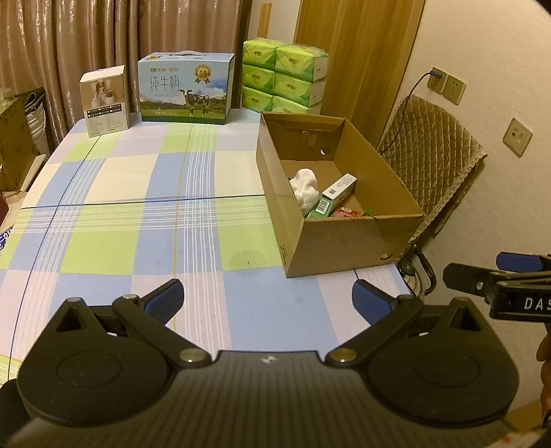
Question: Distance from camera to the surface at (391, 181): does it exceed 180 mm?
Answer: yes

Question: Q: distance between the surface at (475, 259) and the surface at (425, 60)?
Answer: 77.4 cm

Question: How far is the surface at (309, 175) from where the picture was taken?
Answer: 42.7 cm

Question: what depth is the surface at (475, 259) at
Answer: 66.3 cm

